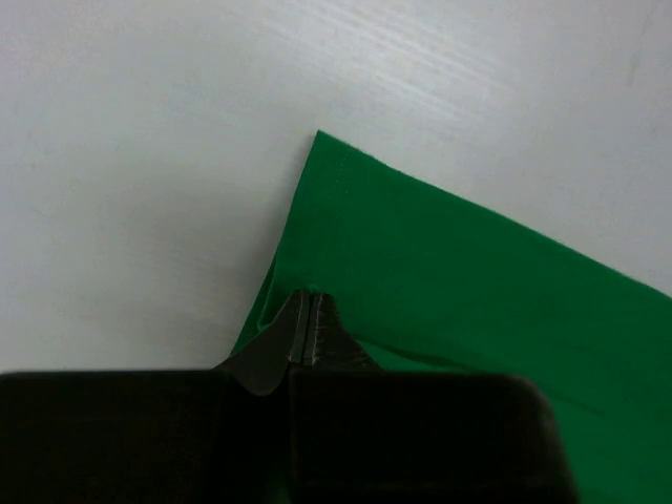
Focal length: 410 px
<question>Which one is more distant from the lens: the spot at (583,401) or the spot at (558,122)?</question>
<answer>The spot at (583,401).</answer>
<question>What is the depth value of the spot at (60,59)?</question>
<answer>17.5 centimetres.</answer>
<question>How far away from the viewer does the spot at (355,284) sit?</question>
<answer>20.0 centimetres.</answer>
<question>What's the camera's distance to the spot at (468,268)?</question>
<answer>20.5 centimetres.</answer>
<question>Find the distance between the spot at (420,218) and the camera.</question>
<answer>19.8 centimetres.</answer>
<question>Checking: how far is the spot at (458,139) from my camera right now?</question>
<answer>19.4 centimetres.</answer>
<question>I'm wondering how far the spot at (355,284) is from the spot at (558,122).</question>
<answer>12.4 centimetres.</answer>
